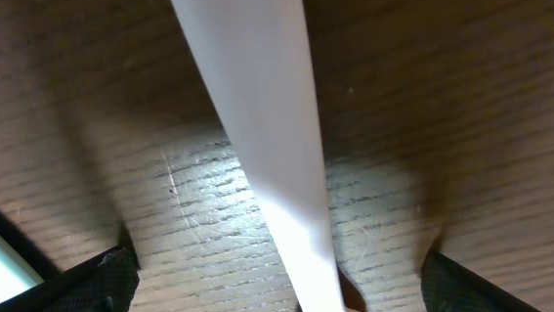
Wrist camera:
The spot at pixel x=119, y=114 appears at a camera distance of 0.073 m.
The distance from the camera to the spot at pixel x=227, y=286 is 0.102 m.
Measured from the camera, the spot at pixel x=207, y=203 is 0.086 m away.
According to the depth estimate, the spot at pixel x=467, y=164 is 0.079 m from the camera.
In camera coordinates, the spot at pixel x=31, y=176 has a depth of 0.081 m.
